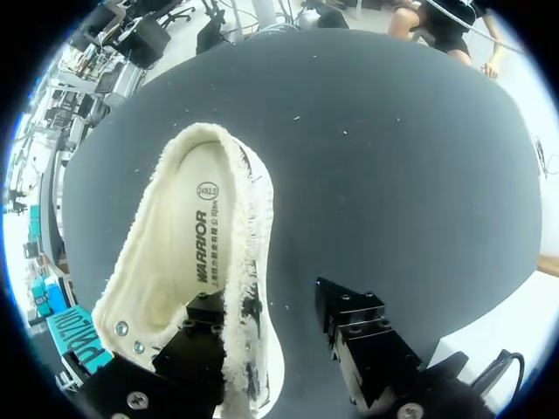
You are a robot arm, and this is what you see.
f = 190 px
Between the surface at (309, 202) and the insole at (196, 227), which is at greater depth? surface at (309, 202)
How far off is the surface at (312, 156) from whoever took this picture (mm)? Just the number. 128
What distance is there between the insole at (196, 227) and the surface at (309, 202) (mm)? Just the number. 78
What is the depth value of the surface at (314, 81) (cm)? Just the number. 12.6
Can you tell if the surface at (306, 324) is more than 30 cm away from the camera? nope
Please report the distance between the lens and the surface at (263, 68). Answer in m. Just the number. 0.131
